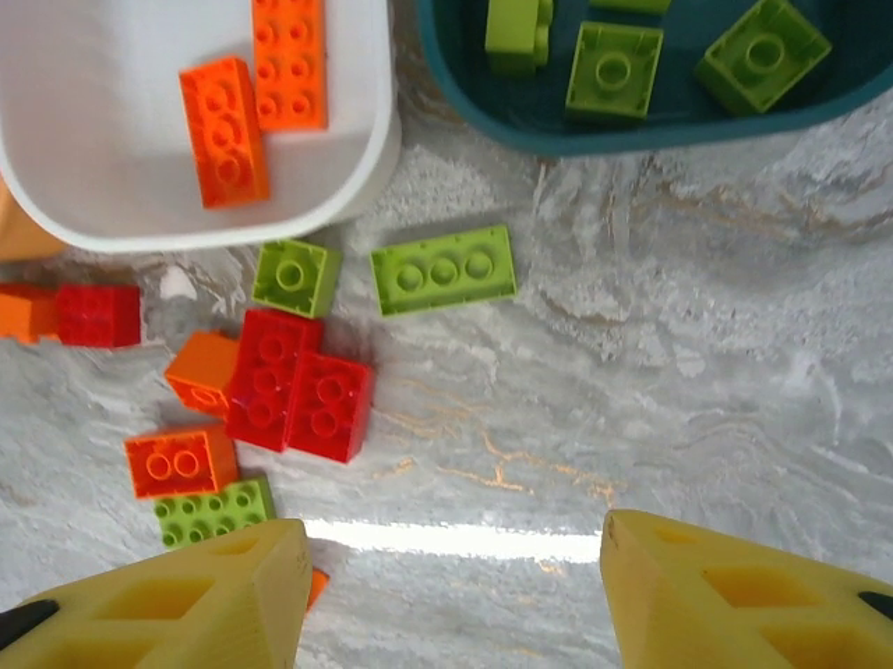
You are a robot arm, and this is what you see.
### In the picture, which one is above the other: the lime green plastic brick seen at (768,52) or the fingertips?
the lime green plastic brick seen at (768,52)

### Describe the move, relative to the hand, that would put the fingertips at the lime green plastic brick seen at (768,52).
121 millimeters to the right, then 82 millimeters up, then 161 millimeters forward

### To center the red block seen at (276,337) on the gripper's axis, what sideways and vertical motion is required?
80 millimeters to the left, then 37 millimeters down

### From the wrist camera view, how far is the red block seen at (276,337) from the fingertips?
181 millimeters

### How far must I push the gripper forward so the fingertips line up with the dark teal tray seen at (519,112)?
189 millimeters

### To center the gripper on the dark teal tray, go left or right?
right

